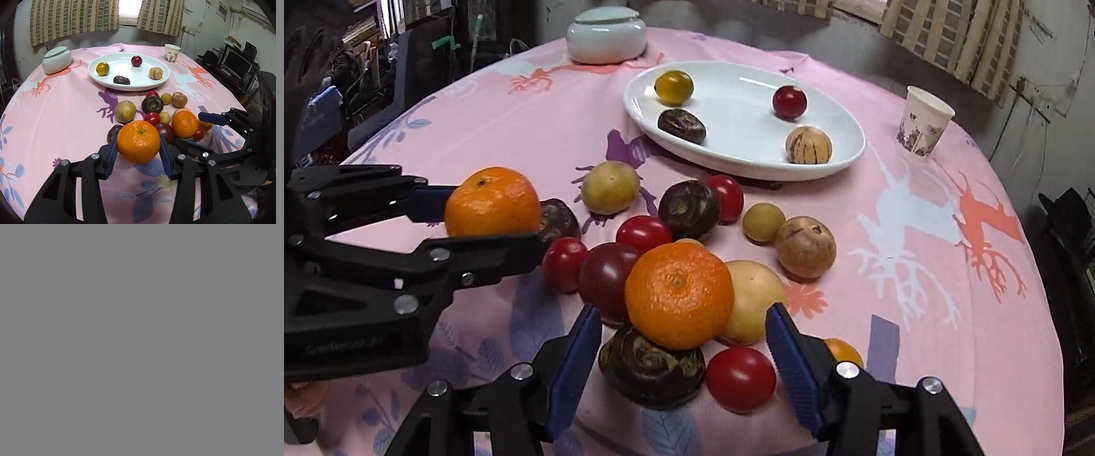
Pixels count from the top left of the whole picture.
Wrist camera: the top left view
**Question:** How wide does the hand have to open to take the orange seen at (138, 141)?
**Answer:** Something like 4.3 cm.

**Question:** Between the paper cup seen at (171, 52) and the pink tablecloth seen at (65, 110), how far is it?
**Answer:** About 43.7 cm, straight-line.

**Question:** How far back from the lens is the paper cup seen at (171, 52)?
**Answer:** 39.2 cm from the camera.

